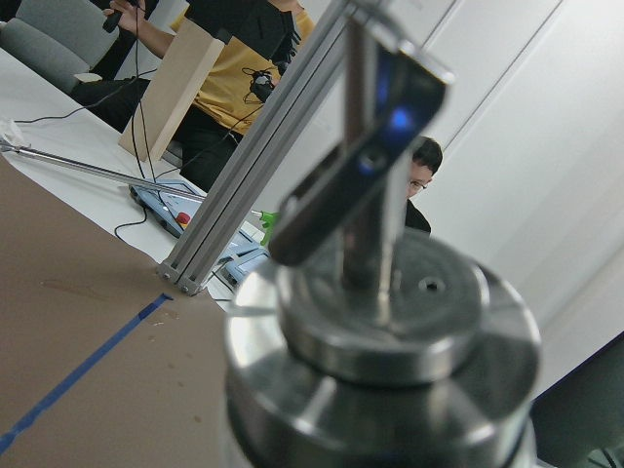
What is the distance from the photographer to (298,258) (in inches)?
4.80

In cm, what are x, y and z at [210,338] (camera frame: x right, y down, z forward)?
(-14.1, 14.5, 61.6)

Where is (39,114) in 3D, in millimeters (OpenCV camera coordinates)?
(-678, -292, 1114)

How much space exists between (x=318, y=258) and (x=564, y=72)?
8.724 feet

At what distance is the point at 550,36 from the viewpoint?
2285 mm

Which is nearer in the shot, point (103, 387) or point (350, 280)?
point (350, 280)

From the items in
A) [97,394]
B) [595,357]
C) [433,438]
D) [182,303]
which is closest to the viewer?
[433,438]

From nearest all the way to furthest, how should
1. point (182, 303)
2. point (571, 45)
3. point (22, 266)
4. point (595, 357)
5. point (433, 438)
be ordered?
point (433, 438) → point (22, 266) → point (182, 303) → point (595, 357) → point (571, 45)

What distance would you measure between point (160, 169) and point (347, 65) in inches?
50.87

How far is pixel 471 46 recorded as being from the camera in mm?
2343

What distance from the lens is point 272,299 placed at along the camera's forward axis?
0.136 meters

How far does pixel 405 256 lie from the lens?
138 millimetres

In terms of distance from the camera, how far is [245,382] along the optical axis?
11.6 cm

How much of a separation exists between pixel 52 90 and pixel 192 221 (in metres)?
0.976

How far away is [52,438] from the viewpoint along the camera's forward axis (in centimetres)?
37.6

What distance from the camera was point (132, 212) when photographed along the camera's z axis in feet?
3.246

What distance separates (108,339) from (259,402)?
0.455 meters

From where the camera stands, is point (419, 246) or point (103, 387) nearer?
point (419, 246)

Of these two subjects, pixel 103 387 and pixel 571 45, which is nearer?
pixel 103 387

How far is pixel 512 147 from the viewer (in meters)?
2.422

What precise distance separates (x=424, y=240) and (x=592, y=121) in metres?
2.673

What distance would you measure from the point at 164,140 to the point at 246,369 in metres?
1.302

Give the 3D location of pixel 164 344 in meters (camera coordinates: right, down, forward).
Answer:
(-0.182, 0.137, 0.551)
